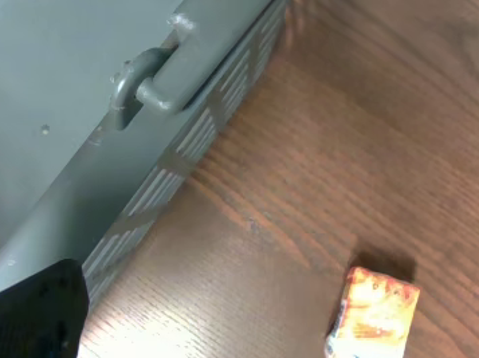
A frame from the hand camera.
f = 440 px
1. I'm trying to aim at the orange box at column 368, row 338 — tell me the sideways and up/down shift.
right: 58 millimetres / down: 207 millimetres
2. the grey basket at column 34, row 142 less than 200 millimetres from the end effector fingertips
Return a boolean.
false
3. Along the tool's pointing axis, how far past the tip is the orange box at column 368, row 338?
151 millimetres
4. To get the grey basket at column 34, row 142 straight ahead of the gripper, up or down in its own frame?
down
